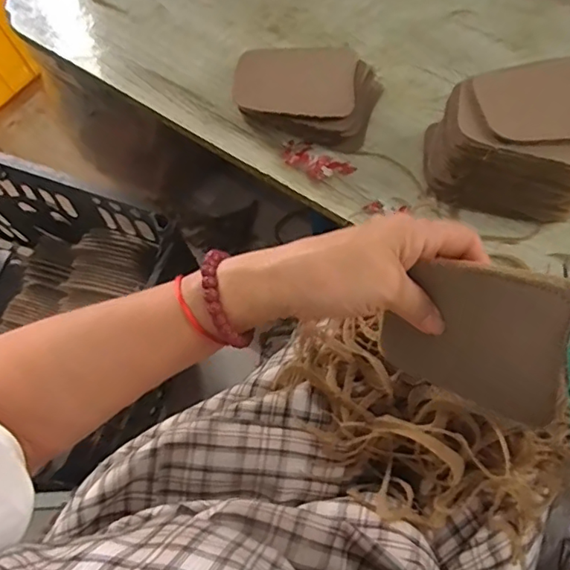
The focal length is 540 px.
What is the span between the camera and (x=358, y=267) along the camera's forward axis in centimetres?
29.0

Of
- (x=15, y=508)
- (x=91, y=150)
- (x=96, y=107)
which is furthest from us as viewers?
(x=91, y=150)

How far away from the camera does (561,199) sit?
18.18 inches

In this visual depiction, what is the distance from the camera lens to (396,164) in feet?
1.733

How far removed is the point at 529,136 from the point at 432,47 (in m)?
0.213

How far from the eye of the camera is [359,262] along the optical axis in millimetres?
290

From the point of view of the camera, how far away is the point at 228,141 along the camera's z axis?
551 mm

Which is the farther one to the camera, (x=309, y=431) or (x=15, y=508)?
(x=309, y=431)

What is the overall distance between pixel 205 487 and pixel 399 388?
0.574 ft

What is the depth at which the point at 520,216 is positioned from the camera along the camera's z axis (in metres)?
0.492

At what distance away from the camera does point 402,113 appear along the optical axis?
54.5 cm

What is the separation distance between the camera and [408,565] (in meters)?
0.360

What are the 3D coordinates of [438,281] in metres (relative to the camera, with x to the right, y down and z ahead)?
(0.091, -0.002, 0.314)

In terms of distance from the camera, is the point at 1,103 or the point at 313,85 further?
the point at 1,103

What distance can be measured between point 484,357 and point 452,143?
0.694 ft

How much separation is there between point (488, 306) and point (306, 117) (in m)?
0.289

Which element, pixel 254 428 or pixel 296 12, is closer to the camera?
pixel 254 428

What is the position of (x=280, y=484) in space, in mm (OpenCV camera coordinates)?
(-3, 160, 428)

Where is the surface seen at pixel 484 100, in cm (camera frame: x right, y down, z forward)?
(16.4, -15.1, 44.2)

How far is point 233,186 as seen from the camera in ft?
3.771

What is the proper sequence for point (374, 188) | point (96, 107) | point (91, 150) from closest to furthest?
point (374, 188), point (96, 107), point (91, 150)

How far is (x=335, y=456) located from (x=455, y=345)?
0.168 metres

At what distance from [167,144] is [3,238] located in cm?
33.1
